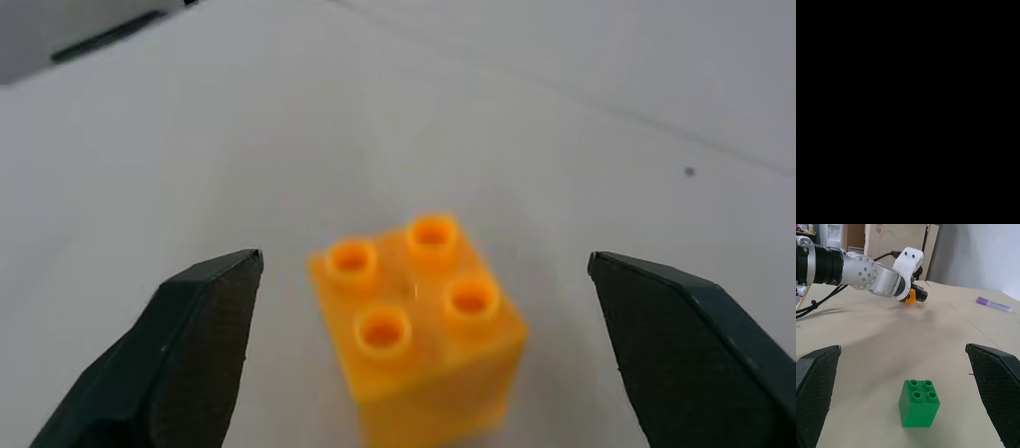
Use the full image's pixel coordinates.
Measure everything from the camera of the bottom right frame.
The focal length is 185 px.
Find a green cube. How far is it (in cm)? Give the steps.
Pixel: (919, 403)
Opposite edges: (919, 380), (919, 427)
Span in pixels = 427 - 380 = 47 px
Actual span ≈ 4.8 cm
Distance from the camera = focal length · actual span / span in pixels = 185 · 4.8 / 47 = 18.9 cm
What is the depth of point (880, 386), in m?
0.232
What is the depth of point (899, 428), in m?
0.189
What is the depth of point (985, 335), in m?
0.409
